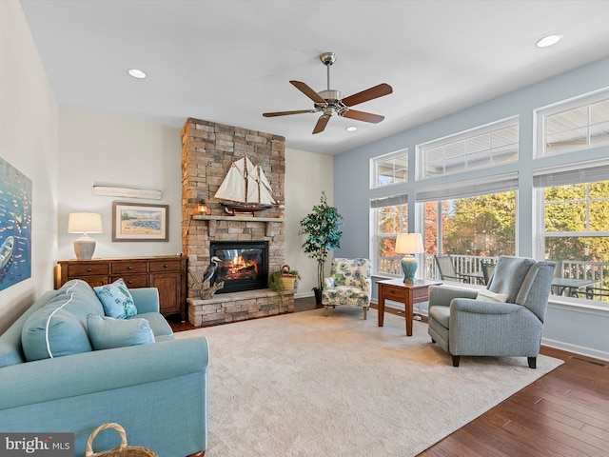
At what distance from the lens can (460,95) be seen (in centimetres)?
392

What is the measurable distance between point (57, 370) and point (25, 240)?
1540 mm

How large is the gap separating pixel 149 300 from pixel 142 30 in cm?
251

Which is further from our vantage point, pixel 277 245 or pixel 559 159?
pixel 277 245

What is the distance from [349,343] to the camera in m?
3.61

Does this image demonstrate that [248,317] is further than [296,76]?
Yes

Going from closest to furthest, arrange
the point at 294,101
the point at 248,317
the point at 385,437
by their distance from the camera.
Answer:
the point at 385,437 → the point at 294,101 → the point at 248,317

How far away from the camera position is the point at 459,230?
4633mm

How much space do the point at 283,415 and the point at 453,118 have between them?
4.38 meters

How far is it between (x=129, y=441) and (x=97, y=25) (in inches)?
120

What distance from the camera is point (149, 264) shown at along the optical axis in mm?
4352

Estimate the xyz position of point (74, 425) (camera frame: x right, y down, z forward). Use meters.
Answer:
(-1.05, 0.90, 1.42)

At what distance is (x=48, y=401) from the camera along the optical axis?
1.36 meters

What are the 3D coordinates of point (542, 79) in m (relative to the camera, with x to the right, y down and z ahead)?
(2.71, -1.69, 3.53)

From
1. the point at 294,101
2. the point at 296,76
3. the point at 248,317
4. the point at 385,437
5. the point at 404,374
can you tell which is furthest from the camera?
the point at 248,317

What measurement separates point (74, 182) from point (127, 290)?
2317 millimetres

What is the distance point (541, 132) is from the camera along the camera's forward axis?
12.0 ft

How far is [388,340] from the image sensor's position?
371cm

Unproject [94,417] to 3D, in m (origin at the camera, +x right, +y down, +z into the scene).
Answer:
(-0.98, 0.88, 1.45)

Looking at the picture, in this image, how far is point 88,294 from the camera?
2486 millimetres

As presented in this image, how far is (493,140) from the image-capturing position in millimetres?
4191

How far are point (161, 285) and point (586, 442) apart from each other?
180 inches
